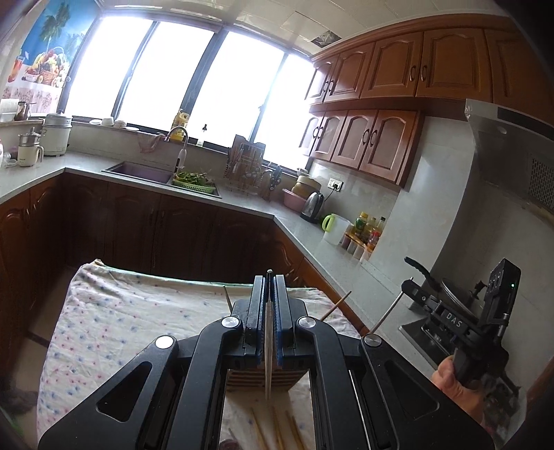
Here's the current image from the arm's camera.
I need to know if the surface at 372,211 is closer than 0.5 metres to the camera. No
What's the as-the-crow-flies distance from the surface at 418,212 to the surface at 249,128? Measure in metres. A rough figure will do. 1.6 metres
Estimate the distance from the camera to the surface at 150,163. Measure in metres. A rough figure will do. 1.5 metres
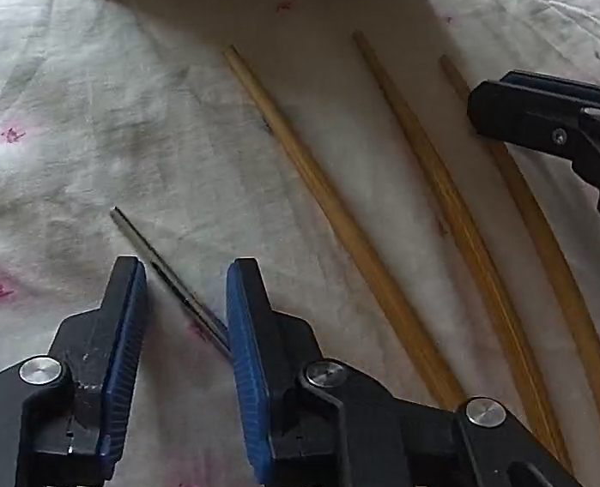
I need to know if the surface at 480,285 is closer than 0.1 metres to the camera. No
